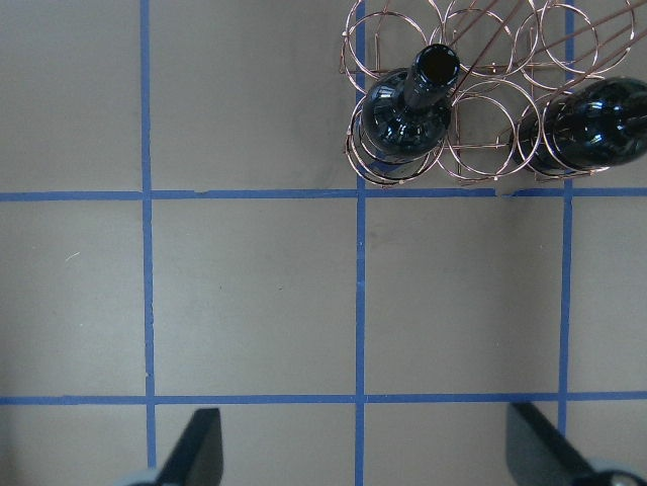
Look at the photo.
Question: Identify whichever of the spot at pixel (580, 464) and the spot at pixel (320, 180) lies farther from the camera. Answer in a sentence.
Answer: The spot at pixel (320, 180) is the more distant one.

Question: What's the distance from my viewpoint to the spot at pixel (134, 180)? Tell me briefly.
Answer: Close to 20.9in.

Question: What's the depth of the spot at pixel (57, 178) in this frame? Answer in a sentence.
Answer: The spot at pixel (57, 178) sits about 20.9in away.

Question: What's the depth to the spot at pixel (530, 330)? Answer in a sentence.
Answer: The depth is 21.4in.

Question: how far apart the spot at pixel (286, 147) and the spot at pixel (580, 464)
Answer in a sentence.
Answer: My estimate is 18.2in.

Question: Tell me how far it is between the spot at pixel (320, 180) and the spot at pixel (530, 330). Tell me briefly.
Answer: approx 11.8in

